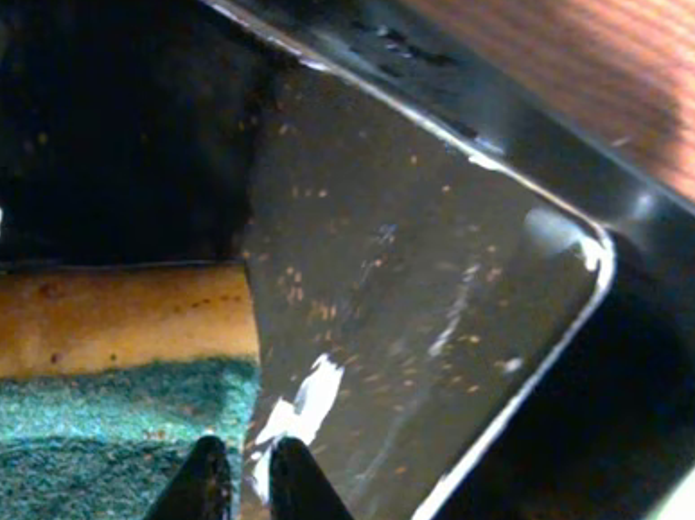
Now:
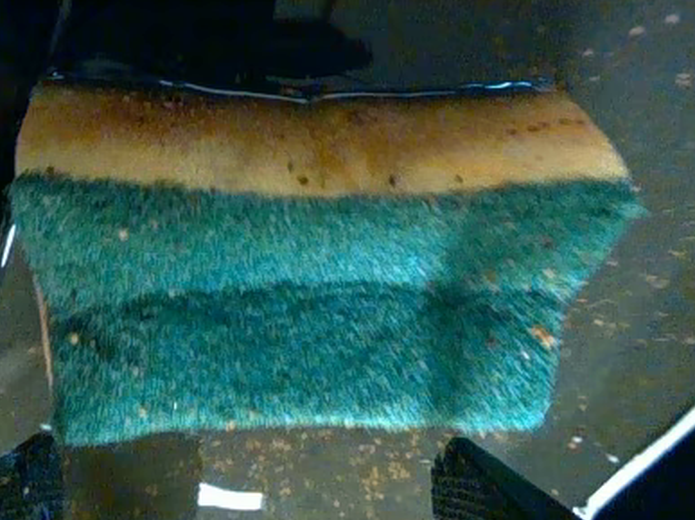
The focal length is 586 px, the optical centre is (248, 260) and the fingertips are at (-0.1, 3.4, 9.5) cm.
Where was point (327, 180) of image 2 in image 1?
out of view
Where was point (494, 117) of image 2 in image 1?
[168, 292]
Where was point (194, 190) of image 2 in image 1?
out of view
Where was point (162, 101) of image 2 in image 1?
out of view
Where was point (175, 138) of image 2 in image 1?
out of view
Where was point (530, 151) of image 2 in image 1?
[184, 328]
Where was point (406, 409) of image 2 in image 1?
out of view
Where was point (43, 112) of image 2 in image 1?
out of view
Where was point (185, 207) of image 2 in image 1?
out of view
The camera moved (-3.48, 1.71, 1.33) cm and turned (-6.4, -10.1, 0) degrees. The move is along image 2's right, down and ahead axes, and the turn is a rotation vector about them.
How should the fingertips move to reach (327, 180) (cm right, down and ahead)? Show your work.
Match in image 1: out of view, so can't triangulate
Estimated depth ≈ 8.6 cm
Right of the camera = (x − centre x) × depth / focal length = (327 − 248) × 8.6 / 586 = 1.2 cm
Down from the camera = (y − centre y) × depth / focal length = (180 − 260) × 8.6 / 586 = -1.2 cm
Offset = (right, down, depth) − fingertips = (1.2, -1.2, 8.6) − (-0.1, 3.4, 9.5) = (1.3, -4.6, -0.9) cm
Would the fingertips close on that exact spot? no
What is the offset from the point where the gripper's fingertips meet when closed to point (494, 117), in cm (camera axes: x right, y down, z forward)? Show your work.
Match in image 1: (168, 292)
Lens distortion: small
Corrected for the turn = (168, 292) rotated by (6.4, 10.1, 0) degrees = (272, 226)
Shift in x = 272 − 494 = -222 px
Pixels from centre = 272 − 248 = 24 px
Depth = (focal length × move right − pixels from centre × move ahead) / shift = (586 × (-3.48) − 24 × 1.33) / (-222) = (-2039.28 − 31.92) / (-222) = -2071.2 / (-222) = 9.3 cm
Right of the camera = (x − centre x) × depth / focal length = (494 − 248) × 9.3 / 586 = 3.9 cm
Down from the camera = (y − centre y) × depth / focal length = (117 − 260) × 9.3 / 586 = -2.3 cm
Offset = (right, down, depth) − fingertips = (3.9, -2.3, 9.3) − (-0.1, 3.4, 9.5) = (4.0, -5.7, -0.2) cm
Would the fingertips close on that exact spot? no
